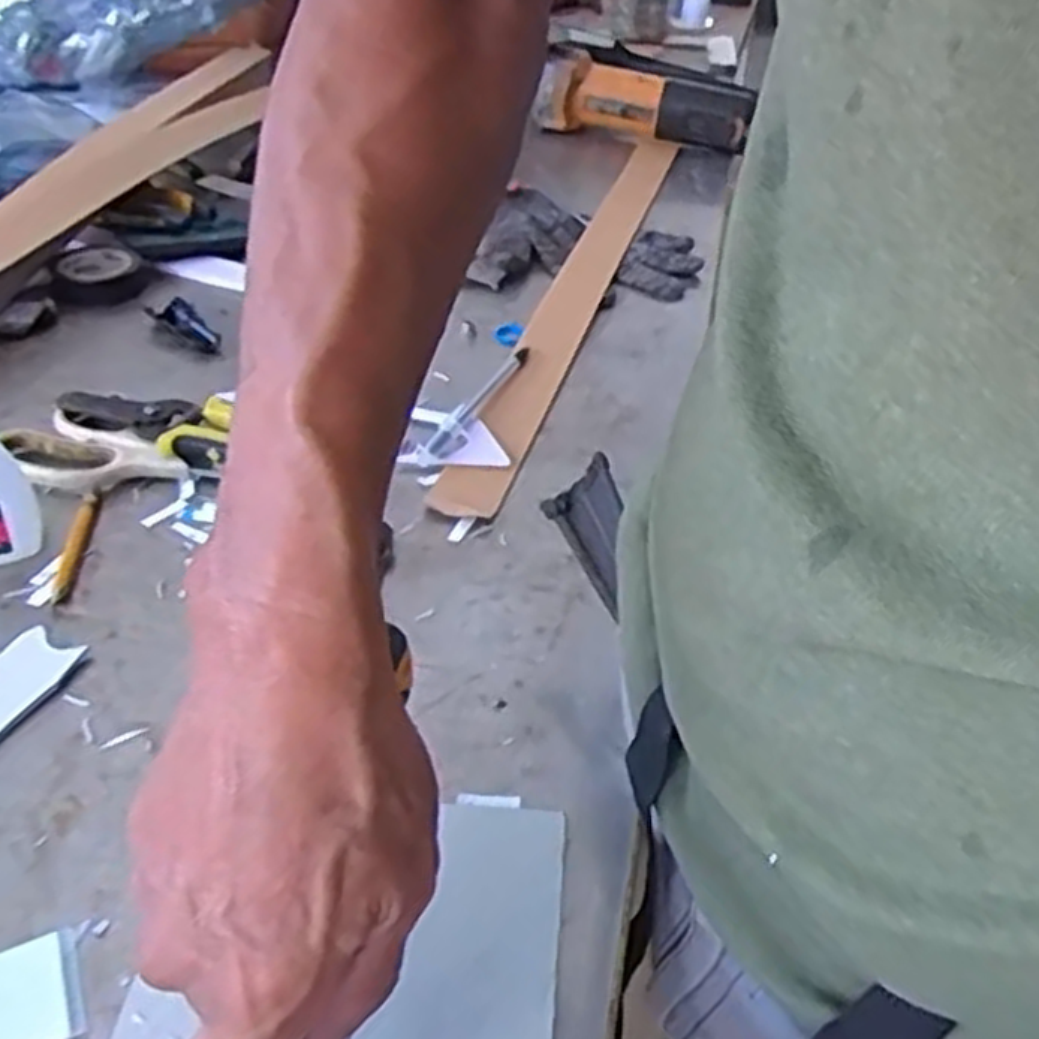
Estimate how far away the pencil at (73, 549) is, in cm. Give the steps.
Opposite edges: (95, 493), (54, 606)
Physical size across the line of sight ≈ 5.8 cm
Apparent size = √((95 − 54)² + (606 − 493)²) = 120 px
Focal length ≈ 1030 px
Distance = focal length × physical size ÷ apparent size = 1030 × 5.8 ÷ 120 = 49.8 cm
